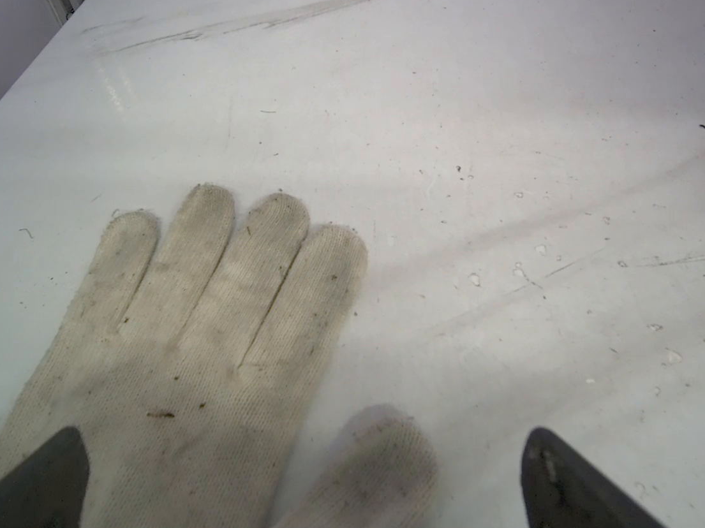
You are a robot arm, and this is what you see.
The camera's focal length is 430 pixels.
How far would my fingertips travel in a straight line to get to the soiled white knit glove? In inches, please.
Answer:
3.2
